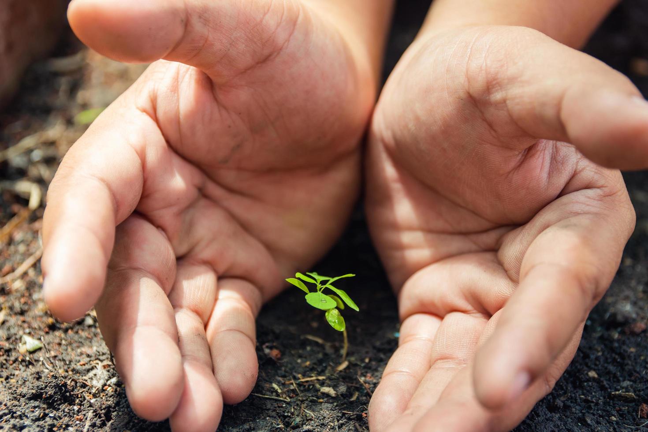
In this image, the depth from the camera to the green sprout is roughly 23.3 cm.
